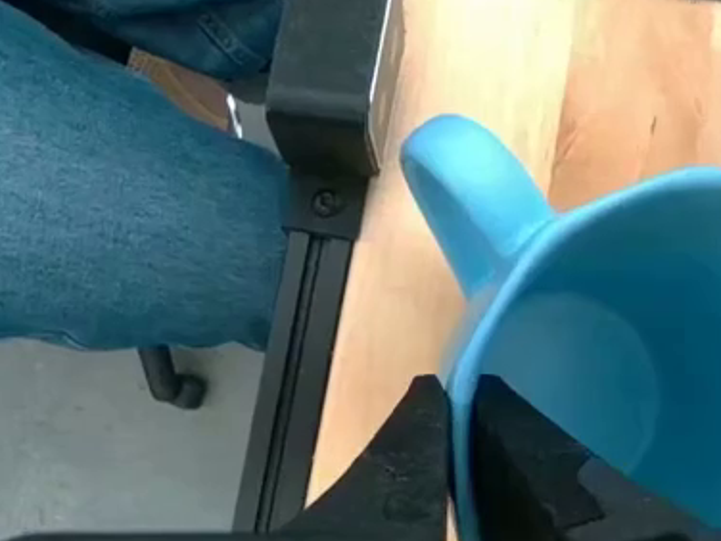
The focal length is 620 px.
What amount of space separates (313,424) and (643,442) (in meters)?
0.088

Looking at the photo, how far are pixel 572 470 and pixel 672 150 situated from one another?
0.145m

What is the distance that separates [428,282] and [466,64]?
2.59 inches

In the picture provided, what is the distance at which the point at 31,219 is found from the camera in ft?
0.964

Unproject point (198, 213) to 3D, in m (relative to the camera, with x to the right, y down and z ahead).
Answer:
(-0.079, -0.028, 0.316)

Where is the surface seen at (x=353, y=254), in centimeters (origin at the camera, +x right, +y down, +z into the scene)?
(-0.2, -0.5, 18.1)

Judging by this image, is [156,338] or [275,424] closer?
[275,424]

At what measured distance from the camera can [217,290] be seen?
0.325 m

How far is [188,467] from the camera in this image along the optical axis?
0.902 m

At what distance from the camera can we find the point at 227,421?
2.970 feet

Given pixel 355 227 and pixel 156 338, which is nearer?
pixel 355 227

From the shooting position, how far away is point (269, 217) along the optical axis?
1.084 ft

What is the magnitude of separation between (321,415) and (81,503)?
87.4 centimetres

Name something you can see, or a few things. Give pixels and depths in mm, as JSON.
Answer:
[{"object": "handle", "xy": [465, 187], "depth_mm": 115}, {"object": "blue mug", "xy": [716, 346], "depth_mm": 136}]

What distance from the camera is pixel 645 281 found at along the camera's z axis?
0.456 ft

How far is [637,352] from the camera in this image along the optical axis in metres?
0.153

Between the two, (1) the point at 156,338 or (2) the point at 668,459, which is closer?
(2) the point at 668,459

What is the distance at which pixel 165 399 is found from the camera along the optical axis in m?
0.871
